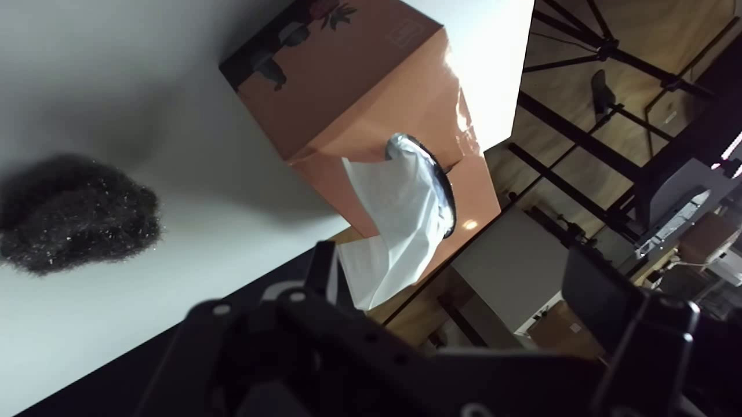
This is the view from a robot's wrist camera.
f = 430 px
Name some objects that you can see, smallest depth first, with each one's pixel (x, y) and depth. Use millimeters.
white tissue: [399, 194], 236 mm
cardboard box: [326, 81], 254 mm
black fuzzy object: [64, 212], 265 mm
white table: [137, 87], 290 mm
black metal frame: [606, 45], 1146 mm
black metal frame: [616, 217], 1385 mm
cardboard box: [560, 330], 2242 mm
black metal frame: [444, 301], 2782 mm

